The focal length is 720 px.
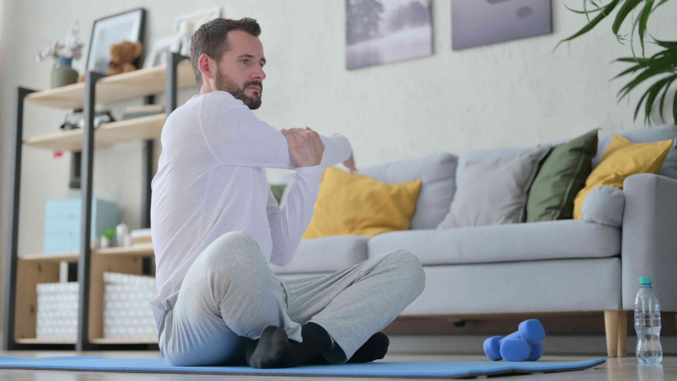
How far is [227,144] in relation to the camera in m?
1.51

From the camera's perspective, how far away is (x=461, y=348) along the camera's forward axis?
3227mm

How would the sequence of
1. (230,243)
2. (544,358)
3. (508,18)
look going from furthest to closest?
(508,18) > (544,358) > (230,243)

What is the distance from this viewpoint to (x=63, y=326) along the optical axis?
418cm

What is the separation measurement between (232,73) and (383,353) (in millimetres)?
754

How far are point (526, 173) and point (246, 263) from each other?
185 centimetres

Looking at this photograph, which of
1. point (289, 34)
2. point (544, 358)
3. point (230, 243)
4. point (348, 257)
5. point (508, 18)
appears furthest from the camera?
point (289, 34)

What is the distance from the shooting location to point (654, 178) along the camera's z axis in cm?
225

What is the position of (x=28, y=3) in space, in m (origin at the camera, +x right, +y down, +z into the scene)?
(-2.32, -1.40, 5.37)

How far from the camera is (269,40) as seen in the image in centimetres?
434

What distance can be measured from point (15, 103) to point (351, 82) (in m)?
2.17

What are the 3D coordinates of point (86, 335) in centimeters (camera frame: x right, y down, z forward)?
(-141, 81, 400)

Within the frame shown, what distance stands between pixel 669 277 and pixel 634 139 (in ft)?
2.40

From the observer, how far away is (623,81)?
10.5ft

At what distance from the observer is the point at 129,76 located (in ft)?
14.1

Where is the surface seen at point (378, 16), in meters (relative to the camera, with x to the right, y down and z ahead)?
(0.22, -0.96, 3.93)

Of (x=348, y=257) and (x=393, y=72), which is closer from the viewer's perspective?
(x=348, y=257)

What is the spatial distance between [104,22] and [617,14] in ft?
12.2

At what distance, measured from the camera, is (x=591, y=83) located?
330cm

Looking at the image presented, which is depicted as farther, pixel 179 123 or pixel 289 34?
pixel 289 34

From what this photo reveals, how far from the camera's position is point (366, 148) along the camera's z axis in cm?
393

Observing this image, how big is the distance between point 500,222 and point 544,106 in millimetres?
858

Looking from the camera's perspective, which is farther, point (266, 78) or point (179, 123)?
point (266, 78)
